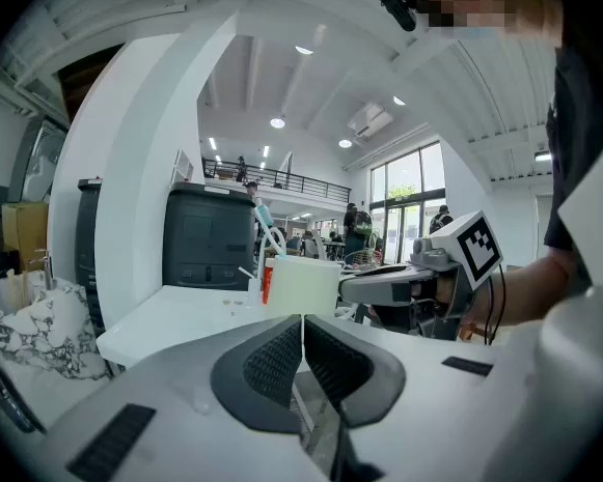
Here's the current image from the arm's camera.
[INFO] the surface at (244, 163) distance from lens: 569.7 cm
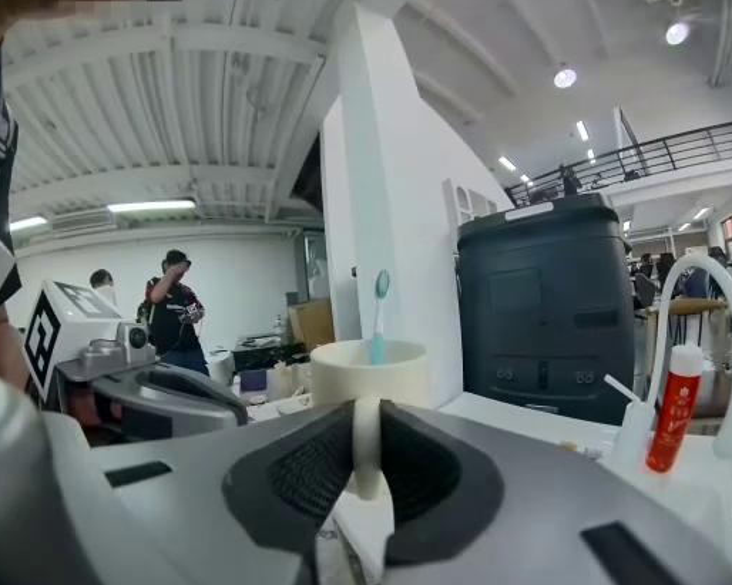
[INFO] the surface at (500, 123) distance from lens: 394.5 cm
